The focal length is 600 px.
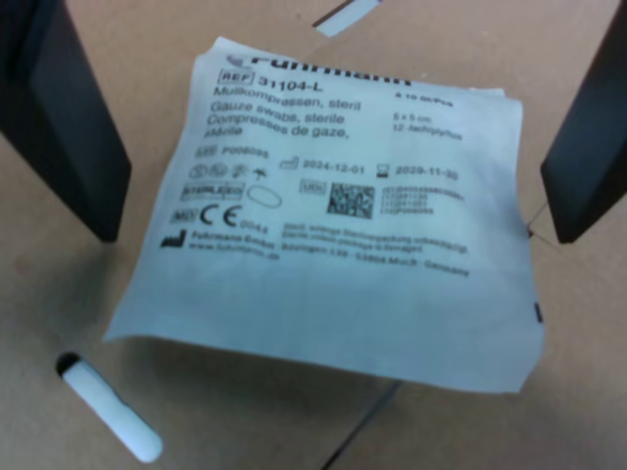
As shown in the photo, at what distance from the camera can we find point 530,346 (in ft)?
0.324

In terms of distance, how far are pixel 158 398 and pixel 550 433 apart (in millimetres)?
76

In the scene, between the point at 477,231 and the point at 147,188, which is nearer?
the point at 477,231

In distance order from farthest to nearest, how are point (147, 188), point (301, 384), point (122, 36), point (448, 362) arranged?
point (122, 36), point (147, 188), point (301, 384), point (448, 362)

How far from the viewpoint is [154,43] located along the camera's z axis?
16.8cm

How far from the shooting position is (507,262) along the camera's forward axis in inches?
4.21

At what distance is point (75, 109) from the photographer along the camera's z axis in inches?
3.81

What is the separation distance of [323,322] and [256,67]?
2.37 inches

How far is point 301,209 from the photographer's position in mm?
108

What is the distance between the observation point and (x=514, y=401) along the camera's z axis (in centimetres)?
12.2

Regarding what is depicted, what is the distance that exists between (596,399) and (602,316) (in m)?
0.019

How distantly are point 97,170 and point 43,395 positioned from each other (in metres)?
0.044

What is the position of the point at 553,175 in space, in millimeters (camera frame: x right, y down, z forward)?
(45, -11, 117)

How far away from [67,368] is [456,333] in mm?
74

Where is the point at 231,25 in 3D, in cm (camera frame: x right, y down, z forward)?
(-2.4, -6.0, 17.5)

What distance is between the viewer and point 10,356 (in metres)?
0.117

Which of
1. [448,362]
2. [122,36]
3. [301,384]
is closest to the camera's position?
[448,362]

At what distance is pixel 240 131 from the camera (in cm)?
11.7

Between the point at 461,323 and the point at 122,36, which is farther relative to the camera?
the point at 122,36

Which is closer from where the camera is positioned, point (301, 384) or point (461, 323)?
point (461, 323)

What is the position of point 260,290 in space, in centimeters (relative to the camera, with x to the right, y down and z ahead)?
(-0.9, 0.9, 10.1)

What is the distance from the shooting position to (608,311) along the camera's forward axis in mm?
135

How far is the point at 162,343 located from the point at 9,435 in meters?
0.031
